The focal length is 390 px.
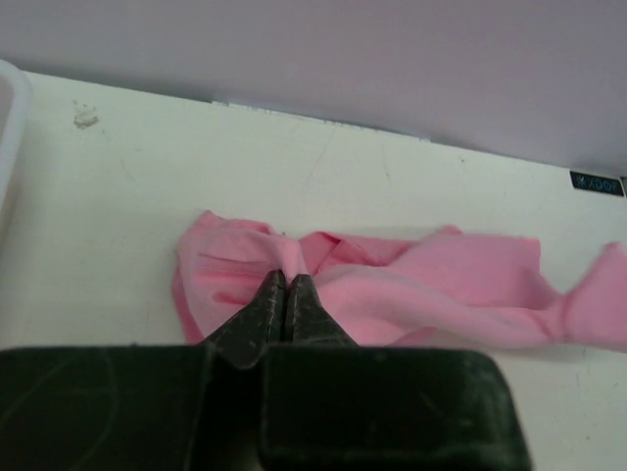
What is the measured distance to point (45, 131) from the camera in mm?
423

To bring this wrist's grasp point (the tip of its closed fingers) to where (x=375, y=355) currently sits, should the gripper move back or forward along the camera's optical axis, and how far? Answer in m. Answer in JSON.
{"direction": "back", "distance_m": 0.115}

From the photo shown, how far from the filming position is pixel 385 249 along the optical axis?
47.6cm

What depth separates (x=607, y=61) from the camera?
1.388 feet

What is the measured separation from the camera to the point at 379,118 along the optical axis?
0.532 meters

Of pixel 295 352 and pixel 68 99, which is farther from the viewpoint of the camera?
pixel 68 99

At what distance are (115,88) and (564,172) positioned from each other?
2.219 ft

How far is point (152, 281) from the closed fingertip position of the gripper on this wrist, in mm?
299

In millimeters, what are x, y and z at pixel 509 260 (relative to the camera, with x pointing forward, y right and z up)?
(521, 278, -29)

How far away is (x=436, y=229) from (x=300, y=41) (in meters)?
0.289

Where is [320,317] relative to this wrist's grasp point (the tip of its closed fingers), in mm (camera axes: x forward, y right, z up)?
(-52, 9, -3)

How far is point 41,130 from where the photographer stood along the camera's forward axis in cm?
42.2

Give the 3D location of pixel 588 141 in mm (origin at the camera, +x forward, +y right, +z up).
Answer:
(565, 419, 144)

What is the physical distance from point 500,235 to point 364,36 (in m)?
0.324

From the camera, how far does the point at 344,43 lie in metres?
0.410

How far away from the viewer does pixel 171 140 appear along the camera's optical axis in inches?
18.04

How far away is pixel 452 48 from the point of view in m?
0.412

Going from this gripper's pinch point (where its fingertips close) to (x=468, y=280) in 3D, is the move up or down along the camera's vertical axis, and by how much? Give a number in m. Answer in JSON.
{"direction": "down", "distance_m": 0.036}

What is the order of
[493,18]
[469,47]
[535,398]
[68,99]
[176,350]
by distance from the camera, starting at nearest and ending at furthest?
[176,350]
[493,18]
[469,47]
[68,99]
[535,398]

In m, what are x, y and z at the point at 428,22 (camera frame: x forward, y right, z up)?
(0.380, 0.122, 0.216)

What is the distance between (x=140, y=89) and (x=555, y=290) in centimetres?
61.6

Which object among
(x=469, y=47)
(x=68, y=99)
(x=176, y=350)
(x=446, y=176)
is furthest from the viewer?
(x=446, y=176)

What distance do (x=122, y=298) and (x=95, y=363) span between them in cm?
39.7

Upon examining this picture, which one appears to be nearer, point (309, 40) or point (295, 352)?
point (295, 352)

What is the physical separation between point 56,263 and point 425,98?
0.466 metres

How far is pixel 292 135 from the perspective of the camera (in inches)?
19.89

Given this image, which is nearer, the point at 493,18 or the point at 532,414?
the point at 493,18
